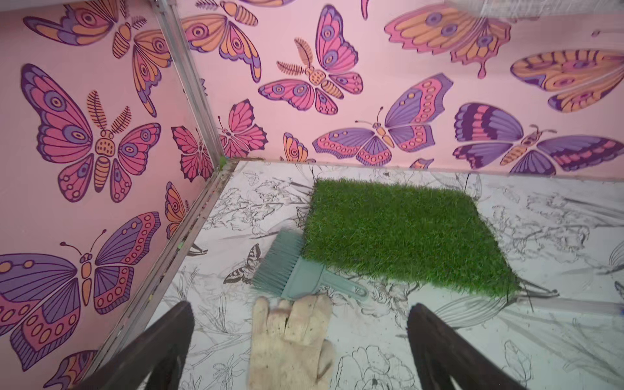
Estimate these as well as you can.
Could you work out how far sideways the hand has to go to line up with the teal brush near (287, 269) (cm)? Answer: left by 2.6
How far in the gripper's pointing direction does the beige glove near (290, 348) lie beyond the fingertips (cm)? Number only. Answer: 12.0
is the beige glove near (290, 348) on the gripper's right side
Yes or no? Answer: No
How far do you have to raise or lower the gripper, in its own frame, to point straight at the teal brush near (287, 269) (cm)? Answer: down by 21.0
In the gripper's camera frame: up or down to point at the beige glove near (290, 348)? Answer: down
